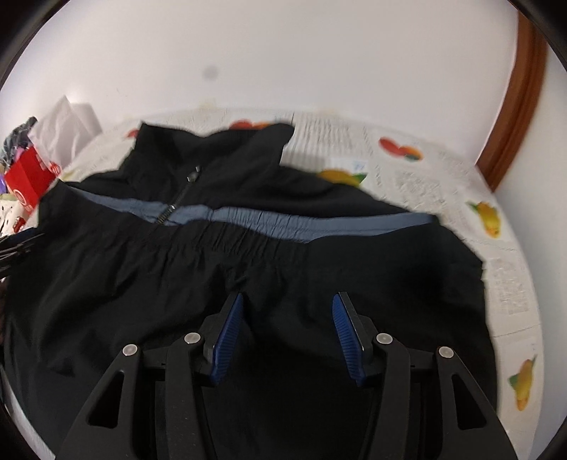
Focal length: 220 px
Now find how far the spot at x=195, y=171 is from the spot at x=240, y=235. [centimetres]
About 11.1 cm.
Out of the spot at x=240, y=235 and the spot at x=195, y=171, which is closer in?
The spot at x=240, y=235 is closer to the camera.
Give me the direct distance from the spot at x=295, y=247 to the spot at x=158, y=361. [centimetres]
Around 12.1 cm, point to point.
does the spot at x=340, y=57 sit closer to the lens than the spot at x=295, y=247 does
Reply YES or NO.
NO.
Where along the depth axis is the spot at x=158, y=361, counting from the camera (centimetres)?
Depth: 6.1 cm.
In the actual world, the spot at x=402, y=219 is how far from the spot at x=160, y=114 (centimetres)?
Roughly 51.7 cm in a straight line.
